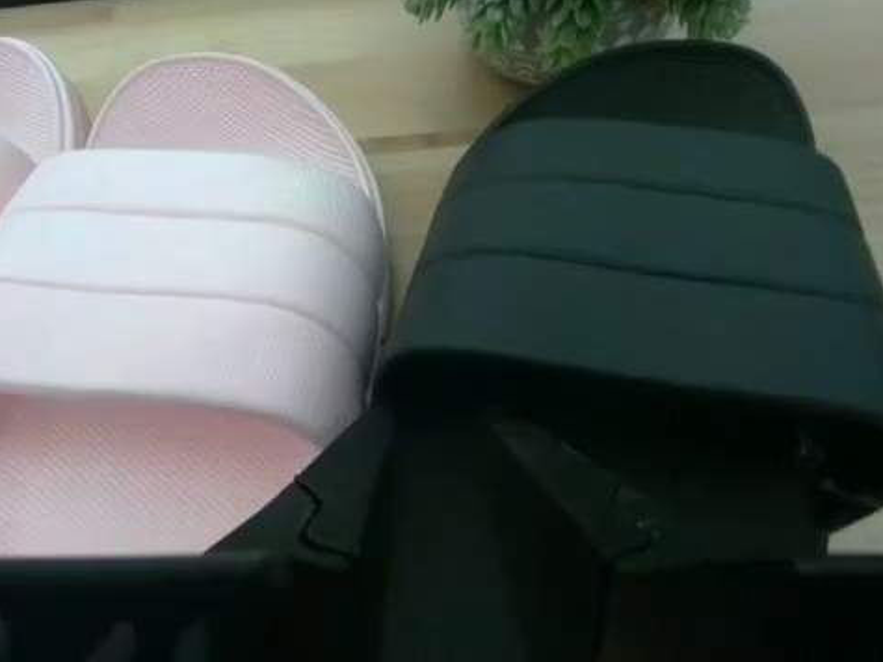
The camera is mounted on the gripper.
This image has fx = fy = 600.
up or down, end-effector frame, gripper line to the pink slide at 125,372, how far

Up 0.4 in

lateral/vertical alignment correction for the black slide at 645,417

Right 1.5 in and up 0.1 in

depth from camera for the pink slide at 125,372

About 4.3 in

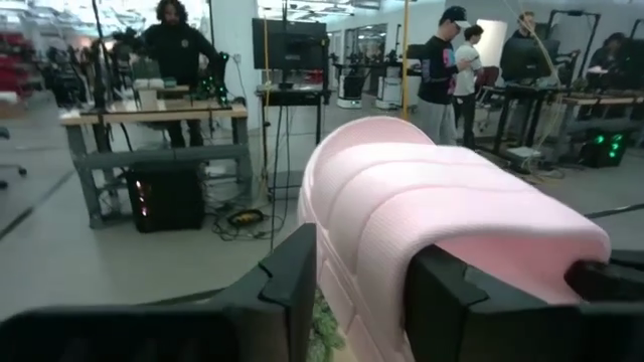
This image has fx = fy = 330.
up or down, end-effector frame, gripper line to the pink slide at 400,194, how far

Up 0.7 in

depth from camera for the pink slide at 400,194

About 4.0 in

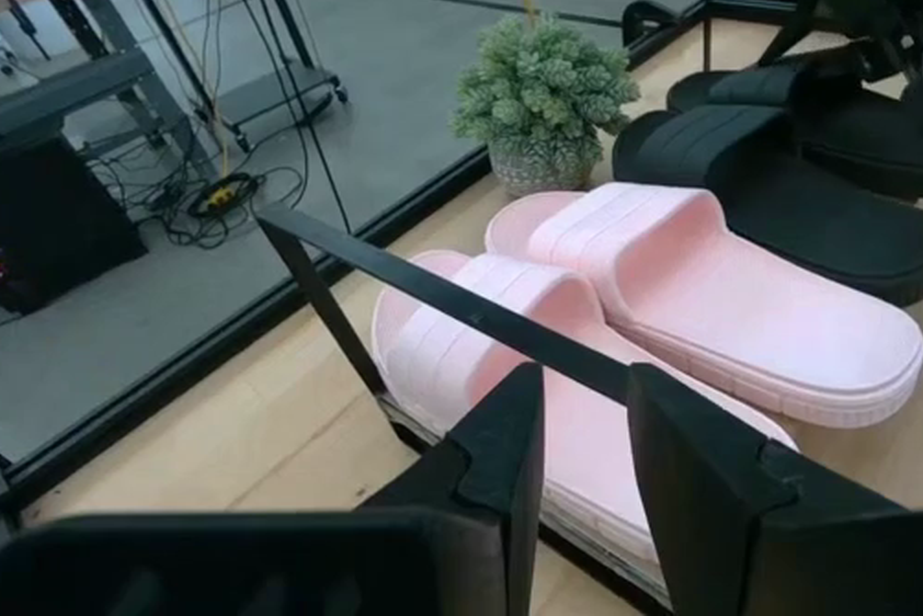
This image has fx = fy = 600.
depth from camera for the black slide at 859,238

About 12.9 in

